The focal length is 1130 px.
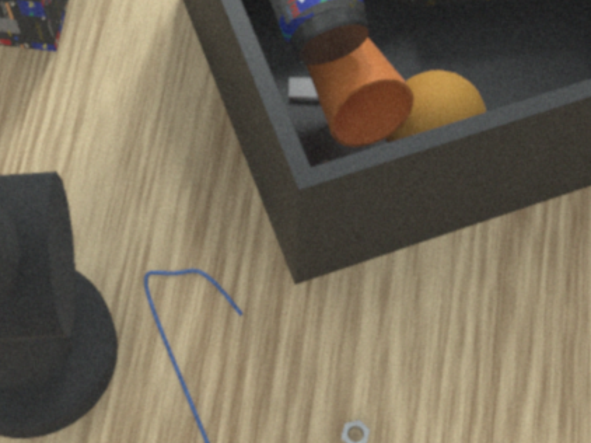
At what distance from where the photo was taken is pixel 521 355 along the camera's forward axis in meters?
0.89

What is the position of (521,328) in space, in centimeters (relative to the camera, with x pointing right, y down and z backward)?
(18.0, 8.5, -89.5)

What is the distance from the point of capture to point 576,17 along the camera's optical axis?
101.9 cm

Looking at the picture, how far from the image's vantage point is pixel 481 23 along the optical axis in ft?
3.33

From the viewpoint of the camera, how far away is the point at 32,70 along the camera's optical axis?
0.99m

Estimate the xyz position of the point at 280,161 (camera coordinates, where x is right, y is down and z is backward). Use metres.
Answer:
(-0.010, -0.041, -0.789)

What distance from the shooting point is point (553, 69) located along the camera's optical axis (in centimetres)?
99.5

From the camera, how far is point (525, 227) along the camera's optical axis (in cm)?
93.3

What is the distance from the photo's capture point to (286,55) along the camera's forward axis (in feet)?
3.27

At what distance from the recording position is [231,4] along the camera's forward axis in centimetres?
81.6

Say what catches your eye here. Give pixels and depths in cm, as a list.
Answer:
- nut (349, 442): 84.4 cm
- plug (301, 90): 97.3 cm
